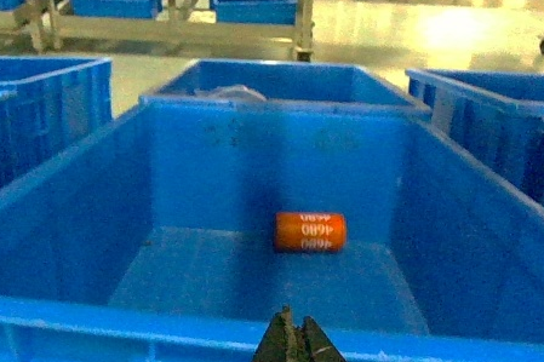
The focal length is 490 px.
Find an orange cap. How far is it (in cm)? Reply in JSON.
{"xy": [301, 231], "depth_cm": 53.8}
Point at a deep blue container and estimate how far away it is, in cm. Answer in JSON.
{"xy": [76, 323], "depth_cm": 16.6}
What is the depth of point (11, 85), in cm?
62.4
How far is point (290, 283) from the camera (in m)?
0.507
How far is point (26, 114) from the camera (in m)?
0.650
